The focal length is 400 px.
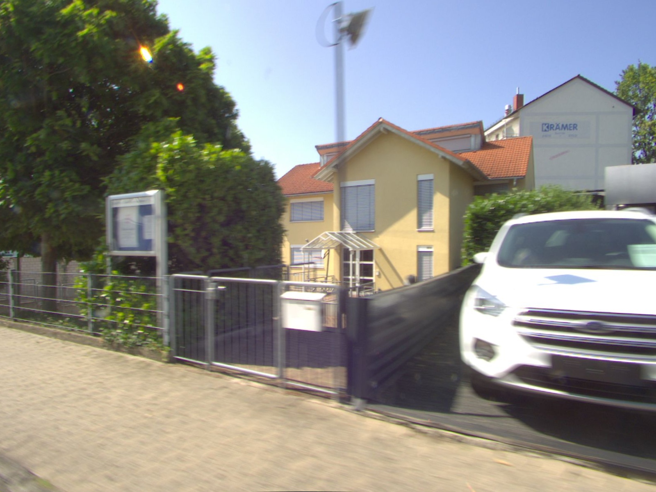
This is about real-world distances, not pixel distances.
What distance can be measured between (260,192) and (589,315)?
15.7ft

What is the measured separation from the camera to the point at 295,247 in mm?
29837

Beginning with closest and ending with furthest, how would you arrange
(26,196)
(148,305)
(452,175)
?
(148,305) → (26,196) → (452,175)

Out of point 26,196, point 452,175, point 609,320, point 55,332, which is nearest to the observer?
point 609,320

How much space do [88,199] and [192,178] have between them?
7.99 feet

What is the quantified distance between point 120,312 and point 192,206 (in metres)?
1.72

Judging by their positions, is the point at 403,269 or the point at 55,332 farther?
the point at 403,269

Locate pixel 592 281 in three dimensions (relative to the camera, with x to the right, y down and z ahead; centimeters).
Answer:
(197, 25, 312)

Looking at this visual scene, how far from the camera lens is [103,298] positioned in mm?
5577

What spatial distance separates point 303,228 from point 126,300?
2427 cm

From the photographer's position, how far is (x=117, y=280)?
542cm

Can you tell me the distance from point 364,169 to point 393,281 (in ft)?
18.2

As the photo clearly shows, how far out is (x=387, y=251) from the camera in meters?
19.9

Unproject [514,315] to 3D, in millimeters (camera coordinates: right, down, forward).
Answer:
(1356, 491, 3013)

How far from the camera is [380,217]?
20052mm

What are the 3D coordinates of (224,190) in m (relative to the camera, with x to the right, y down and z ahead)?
(-1.48, -0.76, 5.67)

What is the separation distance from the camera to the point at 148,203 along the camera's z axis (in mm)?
5049

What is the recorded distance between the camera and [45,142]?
6.02 metres

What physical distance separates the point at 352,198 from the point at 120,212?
52.8 ft

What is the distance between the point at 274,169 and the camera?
6888 mm

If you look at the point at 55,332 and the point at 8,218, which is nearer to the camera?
the point at 55,332

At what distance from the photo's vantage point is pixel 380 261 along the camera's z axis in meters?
20.1

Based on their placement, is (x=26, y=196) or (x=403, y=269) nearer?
(x=26, y=196)
